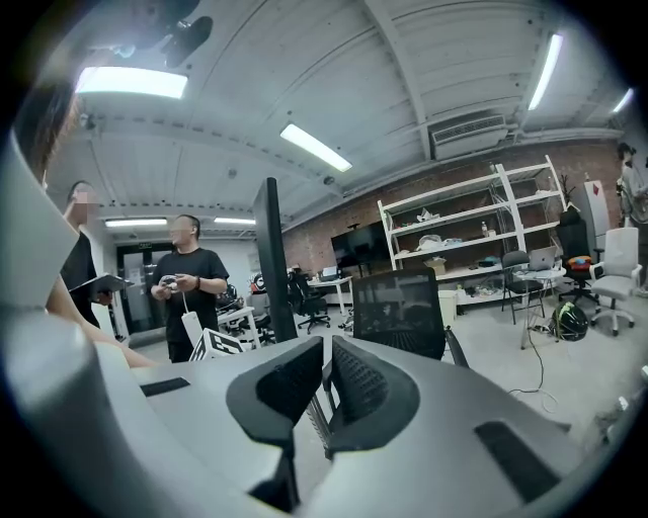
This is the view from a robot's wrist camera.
Let me know how far beyond the spot at pixel (339,131) the spot at pixel (355,155) sits along the viewing direction. Measure in m. 0.64 m.
Let me know how far beyond the spot at pixel (210,165) the spot at pixel (308,161) sits along the viewing direction. Measure in m. 0.61 m.
What is the distance between the camera and the spot at pixel (418,217), in m? 2.52 m.
How distant is the spot at pixel (339,155) from the spot at pixel (418,217), in m? 1.75 m.
